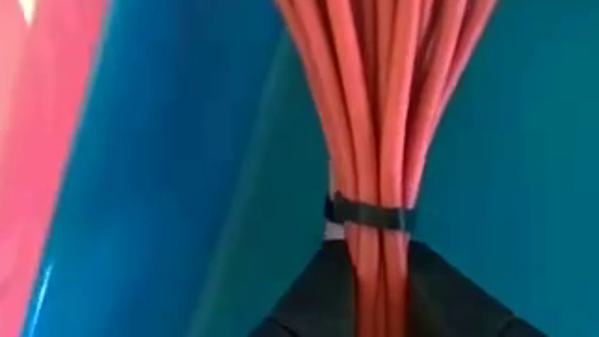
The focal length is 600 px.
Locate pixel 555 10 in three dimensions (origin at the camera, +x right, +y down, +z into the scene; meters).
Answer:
(0.055, -0.034, 0.128)

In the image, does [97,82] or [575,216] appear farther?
[575,216]

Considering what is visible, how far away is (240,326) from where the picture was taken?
0.156 m

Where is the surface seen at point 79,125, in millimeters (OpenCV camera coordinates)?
(-32, -6, 90)

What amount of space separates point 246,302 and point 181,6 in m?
0.082

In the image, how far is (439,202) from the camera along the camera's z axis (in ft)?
0.464

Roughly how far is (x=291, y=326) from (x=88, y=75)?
47 millimetres

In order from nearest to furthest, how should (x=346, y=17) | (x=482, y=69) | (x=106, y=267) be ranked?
(x=346, y=17), (x=106, y=267), (x=482, y=69)

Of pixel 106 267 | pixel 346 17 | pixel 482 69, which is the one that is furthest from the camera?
pixel 482 69

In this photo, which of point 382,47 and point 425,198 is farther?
point 425,198

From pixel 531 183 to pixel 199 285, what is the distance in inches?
3.29

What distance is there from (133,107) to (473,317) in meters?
0.062

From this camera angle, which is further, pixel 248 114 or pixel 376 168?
pixel 248 114

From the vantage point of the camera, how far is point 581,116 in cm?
13.0

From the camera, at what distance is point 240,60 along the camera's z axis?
0.128 m

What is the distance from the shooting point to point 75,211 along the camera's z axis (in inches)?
3.79

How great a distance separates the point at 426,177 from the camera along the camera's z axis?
0.464ft

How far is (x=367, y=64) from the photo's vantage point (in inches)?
3.41

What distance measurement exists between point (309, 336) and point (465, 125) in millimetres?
82

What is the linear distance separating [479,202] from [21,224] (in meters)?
0.096

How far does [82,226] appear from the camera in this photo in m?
0.099

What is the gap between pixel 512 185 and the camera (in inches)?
5.37

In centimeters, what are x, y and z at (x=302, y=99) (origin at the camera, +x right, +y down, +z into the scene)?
(0.1, -1.6, 14.2)
